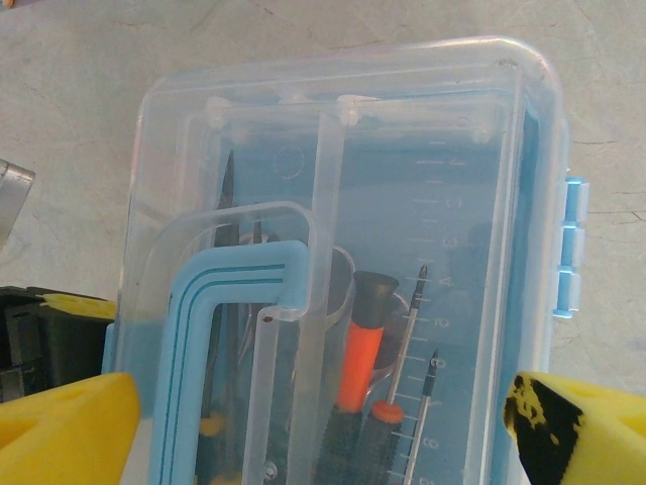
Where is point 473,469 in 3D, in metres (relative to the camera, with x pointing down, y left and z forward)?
(0.070, -0.048, 0.122)

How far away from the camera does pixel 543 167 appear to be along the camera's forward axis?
124 millimetres

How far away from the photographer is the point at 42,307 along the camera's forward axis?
6.94 inches

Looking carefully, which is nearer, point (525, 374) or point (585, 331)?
point (525, 374)

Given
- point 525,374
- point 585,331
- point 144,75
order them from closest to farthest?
point 525,374 → point 585,331 → point 144,75

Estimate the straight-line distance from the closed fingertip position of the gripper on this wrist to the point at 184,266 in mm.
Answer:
69

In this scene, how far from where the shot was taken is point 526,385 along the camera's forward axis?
8.7 cm

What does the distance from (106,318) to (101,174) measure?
194mm

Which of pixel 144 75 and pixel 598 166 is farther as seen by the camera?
pixel 144 75

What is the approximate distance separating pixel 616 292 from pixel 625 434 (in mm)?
154

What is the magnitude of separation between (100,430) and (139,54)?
330mm

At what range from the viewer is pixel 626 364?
0.18m

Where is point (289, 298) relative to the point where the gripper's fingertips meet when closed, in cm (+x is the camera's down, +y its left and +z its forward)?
(-1.9, 1.0, 2.5)

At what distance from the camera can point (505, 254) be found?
124 millimetres

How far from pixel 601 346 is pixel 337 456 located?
0.462 feet

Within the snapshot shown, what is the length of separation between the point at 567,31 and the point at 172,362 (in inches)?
9.45

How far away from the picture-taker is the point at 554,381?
0.269 ft

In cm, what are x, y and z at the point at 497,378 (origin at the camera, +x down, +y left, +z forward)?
(4.2, -5.6, 12.3)

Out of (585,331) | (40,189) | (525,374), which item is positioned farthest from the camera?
(40,189)

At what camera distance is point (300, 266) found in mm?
118

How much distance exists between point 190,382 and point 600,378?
186 mm

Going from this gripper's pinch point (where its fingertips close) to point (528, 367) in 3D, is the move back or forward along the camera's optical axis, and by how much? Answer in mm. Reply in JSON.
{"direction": "forward", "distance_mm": 27}

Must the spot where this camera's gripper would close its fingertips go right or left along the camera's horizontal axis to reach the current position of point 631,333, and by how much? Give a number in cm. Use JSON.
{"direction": "right", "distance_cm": 14.5}

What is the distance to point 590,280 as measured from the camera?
0.19 m

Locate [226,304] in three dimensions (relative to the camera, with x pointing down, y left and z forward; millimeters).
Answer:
(21, 31, 136)

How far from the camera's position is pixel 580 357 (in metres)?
0.19

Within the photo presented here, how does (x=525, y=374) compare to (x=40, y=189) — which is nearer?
(x=525, y=374)
